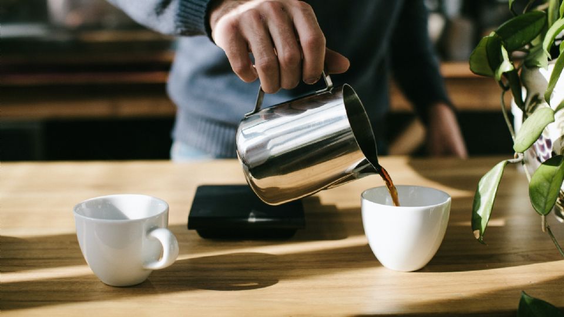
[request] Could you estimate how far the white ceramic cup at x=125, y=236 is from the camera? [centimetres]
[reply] 71.4 cm
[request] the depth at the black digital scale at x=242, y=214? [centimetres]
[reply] 83.3 cm
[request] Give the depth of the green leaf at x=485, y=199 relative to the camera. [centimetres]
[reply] 75.8 cm
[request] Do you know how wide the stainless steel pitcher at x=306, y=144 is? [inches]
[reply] 3.2 in
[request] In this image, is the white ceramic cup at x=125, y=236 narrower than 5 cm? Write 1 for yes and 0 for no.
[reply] 0
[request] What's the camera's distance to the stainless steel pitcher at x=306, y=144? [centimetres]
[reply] 75.5 cm
